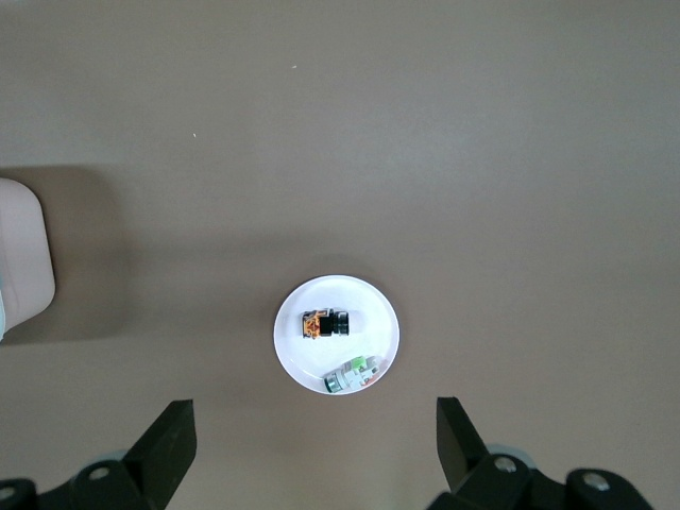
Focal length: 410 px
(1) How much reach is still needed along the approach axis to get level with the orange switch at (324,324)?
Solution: 16.5 inches.
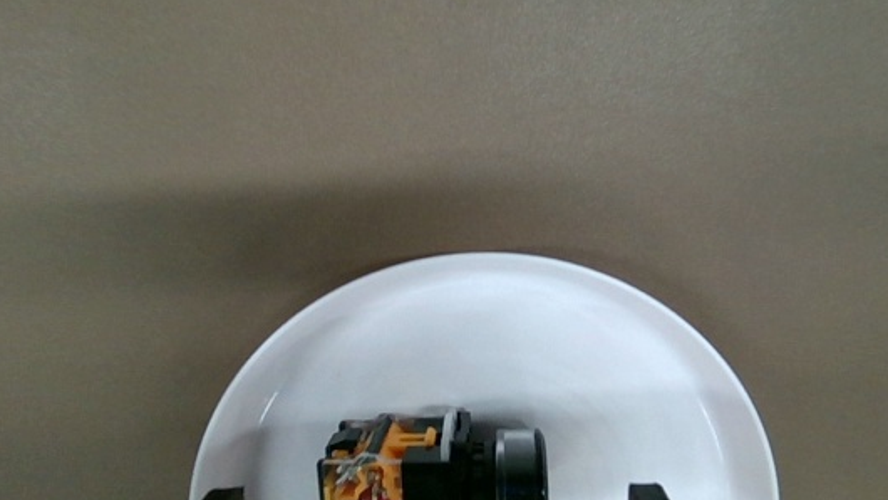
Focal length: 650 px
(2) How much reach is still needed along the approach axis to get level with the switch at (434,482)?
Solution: 0.8 inches.
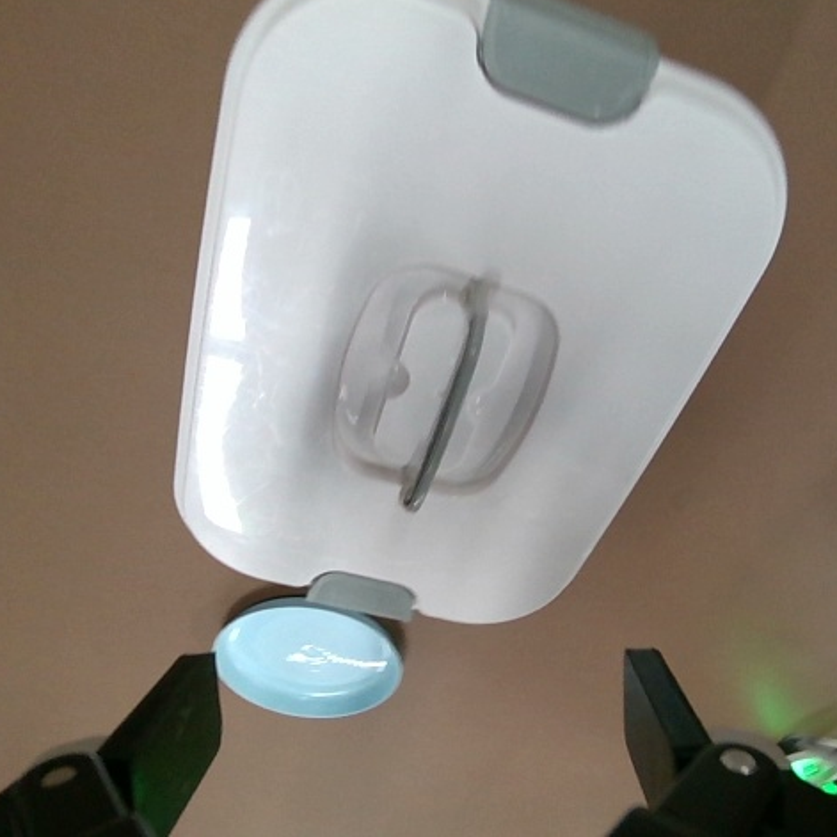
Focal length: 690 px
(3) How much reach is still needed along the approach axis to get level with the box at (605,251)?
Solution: 5.8 inches.
